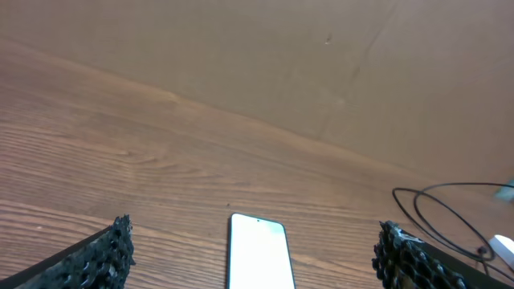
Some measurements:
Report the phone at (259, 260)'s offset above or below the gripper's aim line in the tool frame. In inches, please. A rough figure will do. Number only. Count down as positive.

7

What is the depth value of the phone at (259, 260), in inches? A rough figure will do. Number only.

11

